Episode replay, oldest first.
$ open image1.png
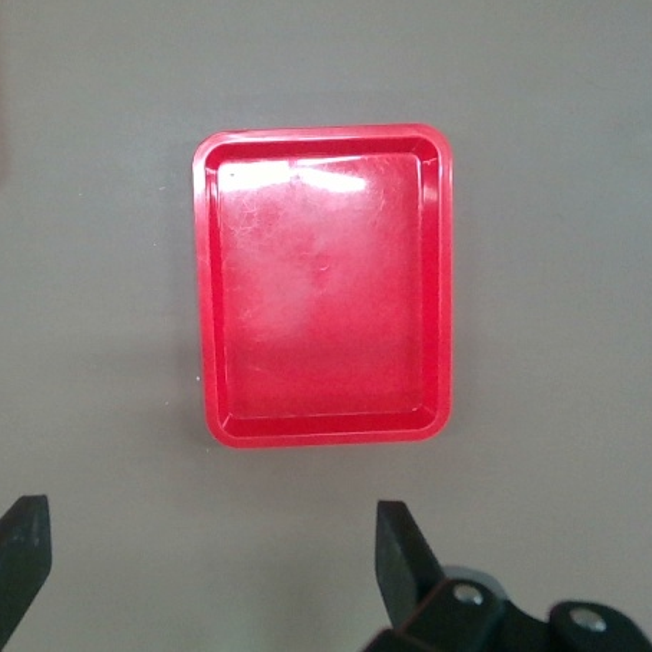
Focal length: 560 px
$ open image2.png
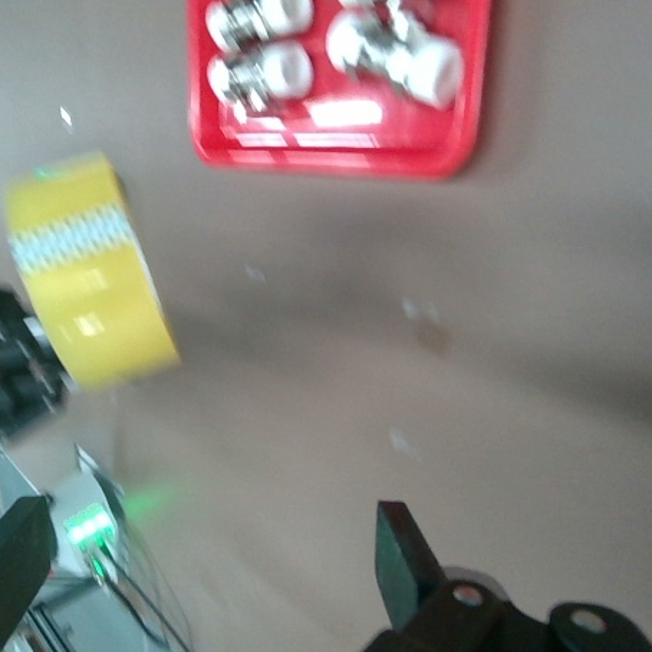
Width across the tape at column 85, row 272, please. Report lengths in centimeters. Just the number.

6.0

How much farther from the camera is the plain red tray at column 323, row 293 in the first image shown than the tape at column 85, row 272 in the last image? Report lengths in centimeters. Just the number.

33.6

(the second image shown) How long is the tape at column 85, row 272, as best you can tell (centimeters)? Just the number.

12.2

